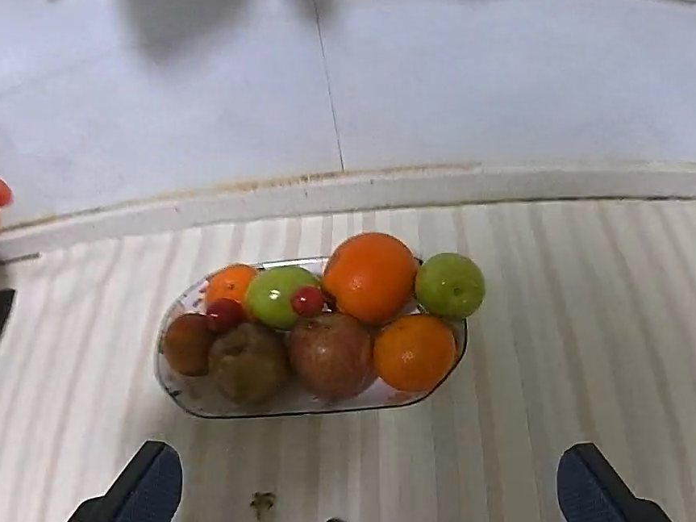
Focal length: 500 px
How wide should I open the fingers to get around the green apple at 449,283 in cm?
5
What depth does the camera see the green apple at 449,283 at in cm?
38
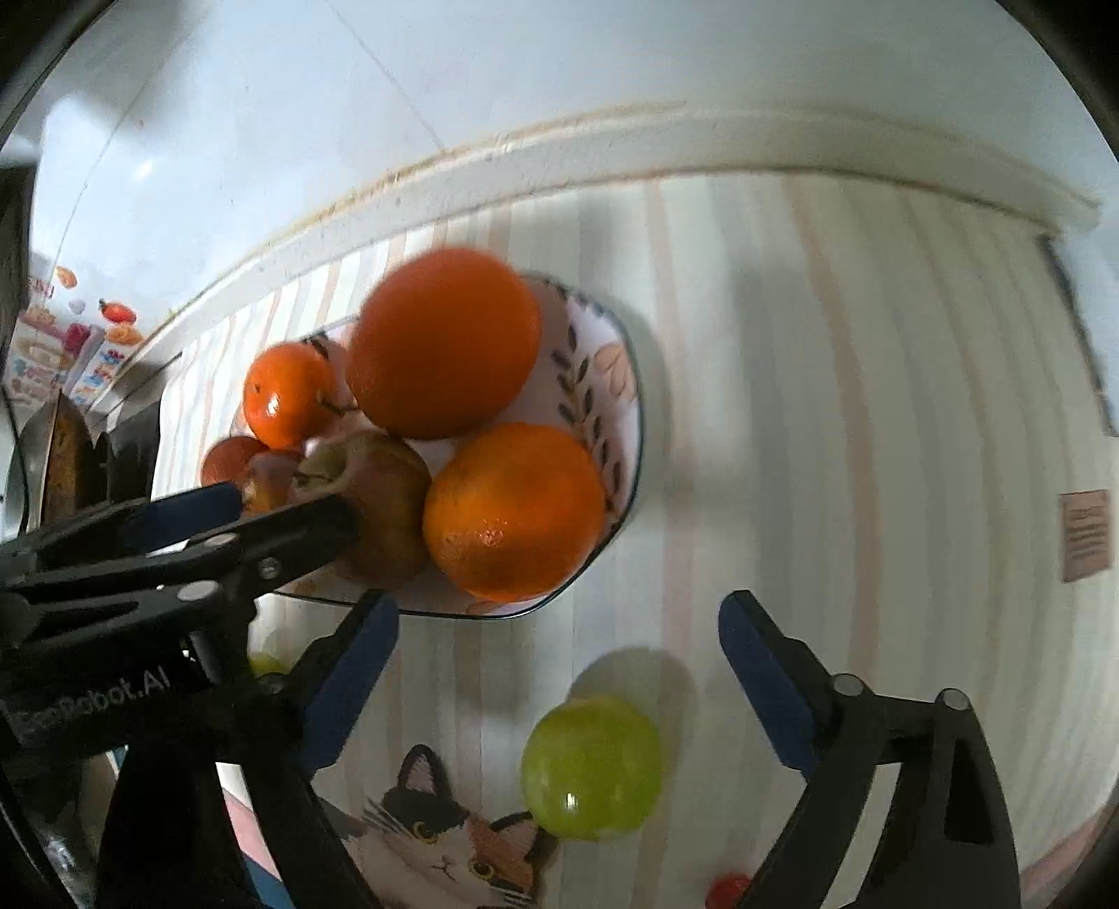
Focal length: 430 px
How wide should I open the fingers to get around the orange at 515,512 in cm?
5
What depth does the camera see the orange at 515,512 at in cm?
13
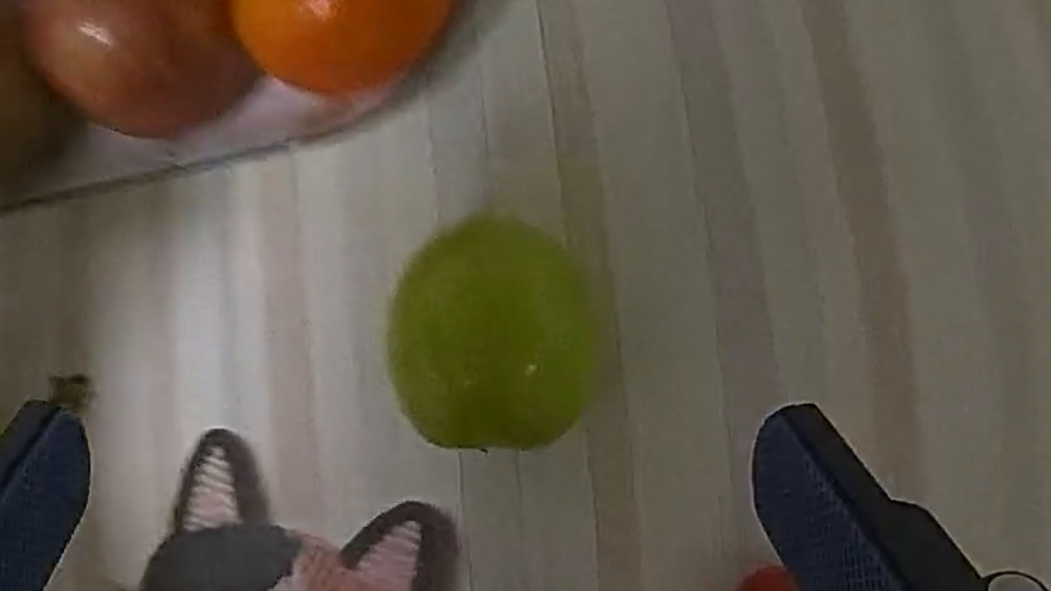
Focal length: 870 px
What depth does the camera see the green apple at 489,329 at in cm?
21
